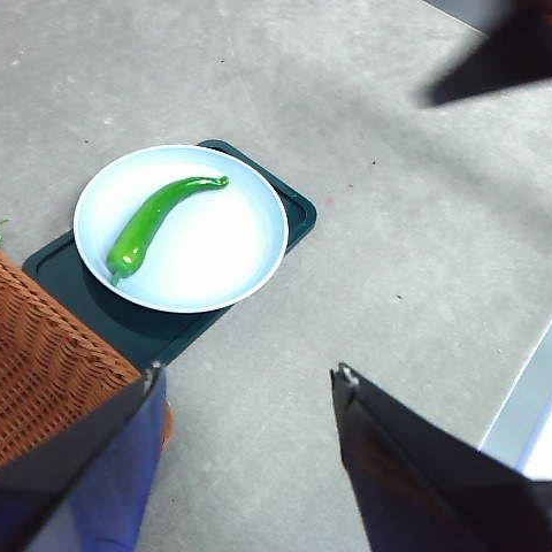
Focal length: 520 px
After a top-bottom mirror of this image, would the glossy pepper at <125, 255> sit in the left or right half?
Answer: left
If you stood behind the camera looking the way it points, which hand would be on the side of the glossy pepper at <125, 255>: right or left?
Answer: left
